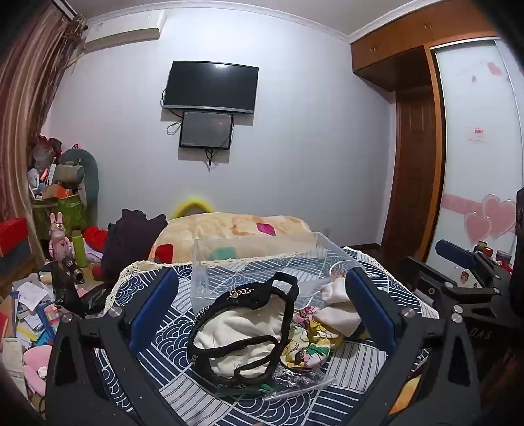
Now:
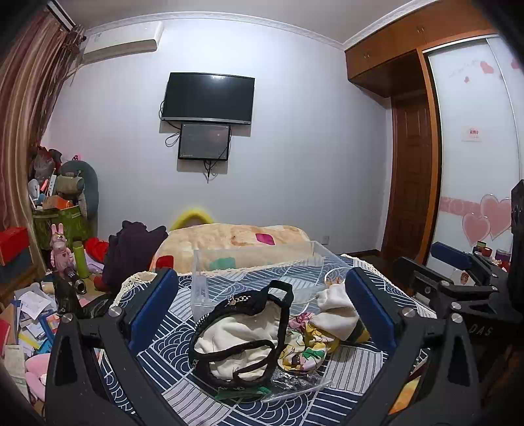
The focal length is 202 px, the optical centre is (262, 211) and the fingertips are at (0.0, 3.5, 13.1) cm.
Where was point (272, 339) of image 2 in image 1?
[275, 334]
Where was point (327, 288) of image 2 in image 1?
[332, 281]
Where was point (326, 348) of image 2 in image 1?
[330, 344]
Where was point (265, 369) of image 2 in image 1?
[267, 366]
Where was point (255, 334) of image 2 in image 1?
[257, 328]
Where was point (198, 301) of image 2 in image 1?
[198, 293]
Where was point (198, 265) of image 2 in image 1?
[198, 255]
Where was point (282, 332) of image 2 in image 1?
[285, 327]
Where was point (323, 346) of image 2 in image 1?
[327, 342]
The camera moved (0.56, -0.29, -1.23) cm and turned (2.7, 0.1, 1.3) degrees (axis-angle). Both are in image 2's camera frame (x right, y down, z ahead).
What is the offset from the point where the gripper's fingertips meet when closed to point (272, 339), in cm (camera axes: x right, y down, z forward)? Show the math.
Match in image 1: (275, 334)
Lens distortion: too large to triangulate
Depth ≈ 19.2 cm
Right of the camera ≈ 1.2 cm
Down from the camera ≈ 14.2 cm
Offset = (right, down, depth) − fingertips = (1.2, 14.2, 19.2) − (0.0, 3.5, 13.1) = (1.2, 10.7, 6.1) cm
Would closing now pinch that exact spot? no
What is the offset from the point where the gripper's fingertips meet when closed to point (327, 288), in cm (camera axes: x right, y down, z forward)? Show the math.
Match in image 1: (332, 281)
Lens distortion: small
Without the rotation = (332, 281) rotated by (-2.7, -0.1, -1.3) degrees = (335, 290)
Disparity in x = 335 − 327 = 8 px, too small to triangulate
Depth ≈ 26.2 cm
Right of the camera ≈ 9.2 cm
Down from the camera ≈ 10.9 cm
Offset = (right, down, depth) − fingertips = (9.2, 10.9, 26.2) − (0.0, 3.5, 13.1) = (9.2, 7.4, 13.1) cm
Would closing now pinch that exact spot? no
